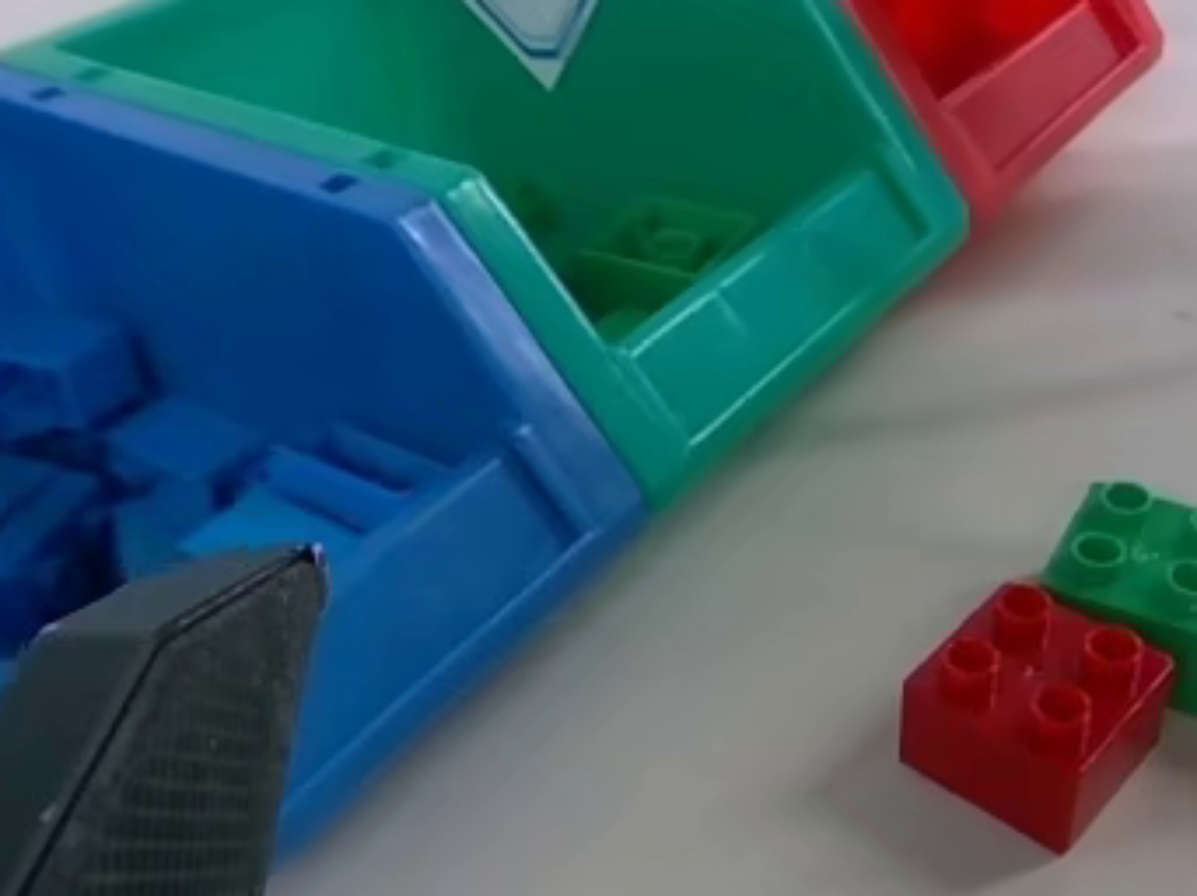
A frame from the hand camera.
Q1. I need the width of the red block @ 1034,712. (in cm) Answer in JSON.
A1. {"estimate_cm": 3}

